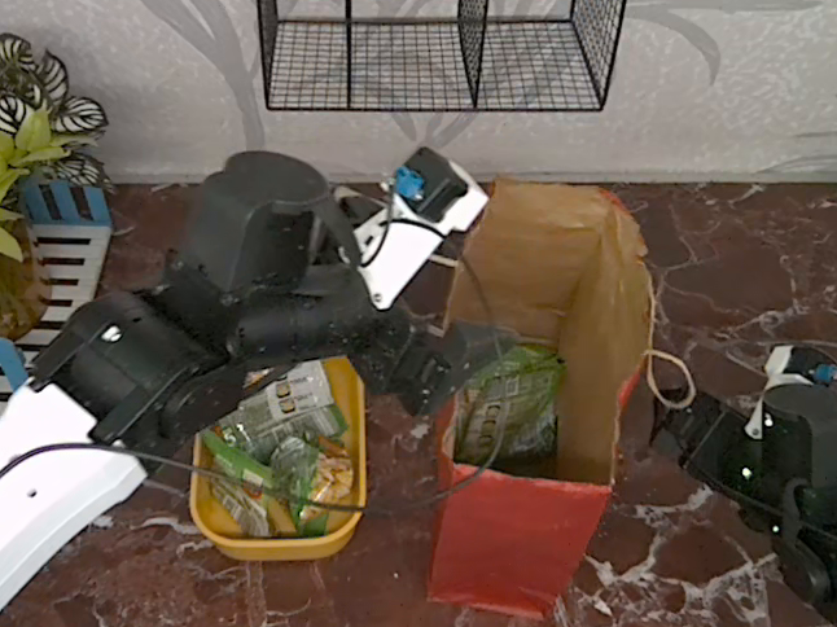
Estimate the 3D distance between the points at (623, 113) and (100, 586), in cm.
81.9
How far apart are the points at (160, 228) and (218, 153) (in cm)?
13.2
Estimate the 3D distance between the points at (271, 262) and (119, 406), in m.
0.105
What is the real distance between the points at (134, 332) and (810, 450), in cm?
48.3
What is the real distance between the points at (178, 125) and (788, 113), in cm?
77.7
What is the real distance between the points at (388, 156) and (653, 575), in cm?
61.6
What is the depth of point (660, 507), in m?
0.946
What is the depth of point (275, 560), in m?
0.911
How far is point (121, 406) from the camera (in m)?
0.453
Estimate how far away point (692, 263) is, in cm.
116.1
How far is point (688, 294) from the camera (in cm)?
112.6
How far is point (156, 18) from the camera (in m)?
1.091
